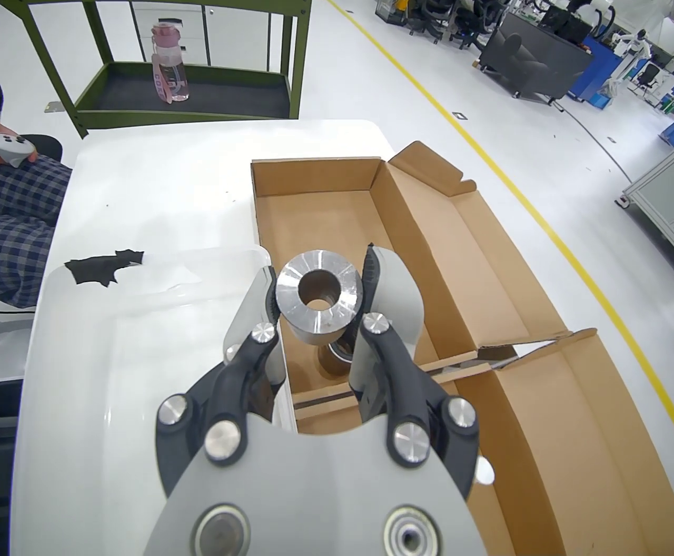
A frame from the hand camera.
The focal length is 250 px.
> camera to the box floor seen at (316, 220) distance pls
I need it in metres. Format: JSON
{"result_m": 0.405}
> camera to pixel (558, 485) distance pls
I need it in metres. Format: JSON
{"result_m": 0.209}
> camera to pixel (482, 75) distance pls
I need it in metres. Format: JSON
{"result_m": 2.780}
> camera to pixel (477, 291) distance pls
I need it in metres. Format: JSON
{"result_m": 0.340}
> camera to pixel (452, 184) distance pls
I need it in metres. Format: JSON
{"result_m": 0.489}
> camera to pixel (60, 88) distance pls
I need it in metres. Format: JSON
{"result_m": 0.588}
